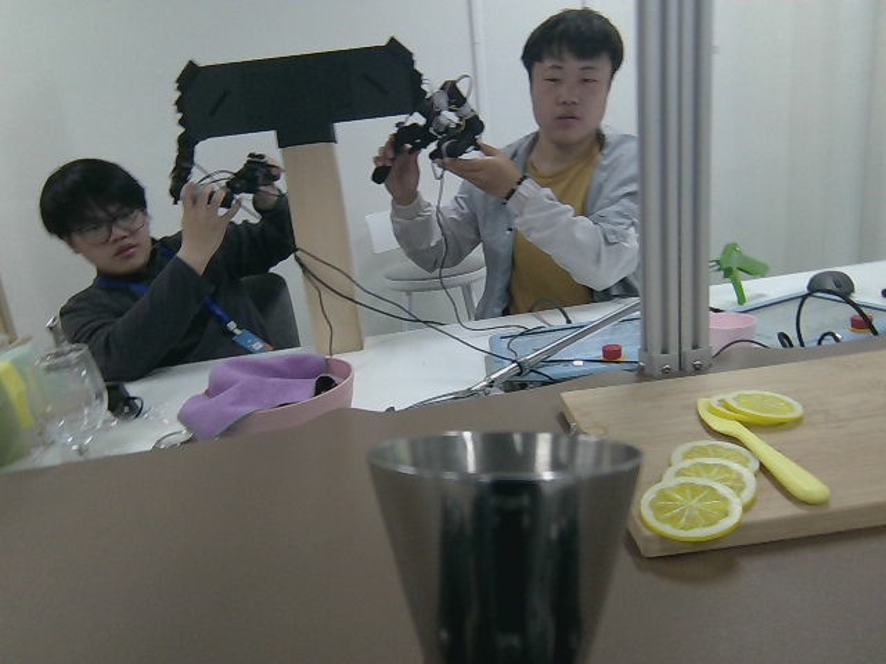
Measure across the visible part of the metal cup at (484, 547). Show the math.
Physical size ~ 5.4 cm
Endpoints: (393, 547), (615, 547)
Size in the image = 615 - 393 = 222 px
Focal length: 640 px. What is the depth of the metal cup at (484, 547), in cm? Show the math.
Distance = focal length * physical size / size in the image = 640 * 5.4 / 222 = 15.6 cm
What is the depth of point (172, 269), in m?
1.203
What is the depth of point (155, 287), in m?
1.210
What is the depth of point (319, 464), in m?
0.574
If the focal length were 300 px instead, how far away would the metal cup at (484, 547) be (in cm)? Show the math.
Distance = focal length * physical size / size in the image = 300 * 5.4 / 222 = 7.3 cm
